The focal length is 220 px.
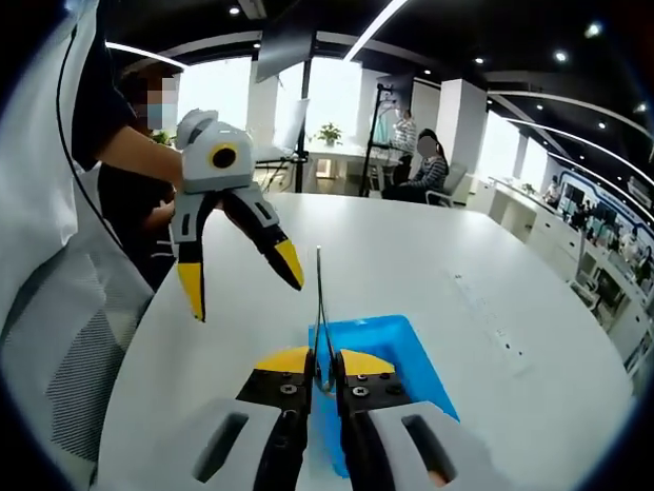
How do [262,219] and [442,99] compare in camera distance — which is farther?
[442,99]

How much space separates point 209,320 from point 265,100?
440.2 centimetres

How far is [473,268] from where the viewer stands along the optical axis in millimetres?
468

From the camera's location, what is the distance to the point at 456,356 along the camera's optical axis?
25.3 centimetres

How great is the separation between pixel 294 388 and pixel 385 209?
730 mm

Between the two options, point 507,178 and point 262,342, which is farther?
point 507,178

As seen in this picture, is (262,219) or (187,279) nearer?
(187,279)

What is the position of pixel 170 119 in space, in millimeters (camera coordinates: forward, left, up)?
(2927, 2973, 2409)

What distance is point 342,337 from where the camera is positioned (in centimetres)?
24.5

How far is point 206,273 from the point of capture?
358 mm

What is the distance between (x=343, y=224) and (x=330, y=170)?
10.763 feet

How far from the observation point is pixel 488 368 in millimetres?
228

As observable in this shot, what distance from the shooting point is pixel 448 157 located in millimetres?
3466

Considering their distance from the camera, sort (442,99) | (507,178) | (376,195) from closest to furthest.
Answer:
(376,195), (442,99), (507,178)

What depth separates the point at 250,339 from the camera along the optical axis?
0.258m

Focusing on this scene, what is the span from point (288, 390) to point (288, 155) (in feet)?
2.825

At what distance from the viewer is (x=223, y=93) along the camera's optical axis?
126.12 inches

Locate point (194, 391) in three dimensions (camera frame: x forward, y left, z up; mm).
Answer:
(177, 150, -163)

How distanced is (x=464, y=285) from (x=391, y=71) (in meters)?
4.664

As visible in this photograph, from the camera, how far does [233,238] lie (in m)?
0.470

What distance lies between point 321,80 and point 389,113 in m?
2.537

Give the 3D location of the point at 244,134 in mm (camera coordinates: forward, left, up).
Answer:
(180, 77, 104)

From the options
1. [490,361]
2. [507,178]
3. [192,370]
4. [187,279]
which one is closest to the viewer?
[187,279]
